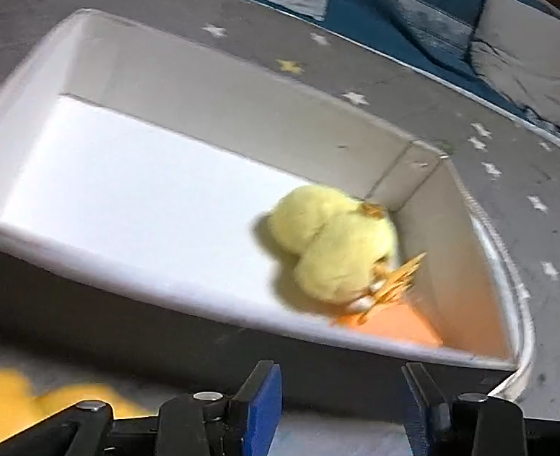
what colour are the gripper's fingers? blue and black
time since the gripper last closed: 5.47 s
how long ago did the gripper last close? it last closed 5.47 s ago.
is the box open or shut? open at the top
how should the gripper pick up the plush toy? squeeze its soft body gently
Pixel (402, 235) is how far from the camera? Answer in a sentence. The distance between the camera and pixel (402, 235) comes out to 15.8 inches.
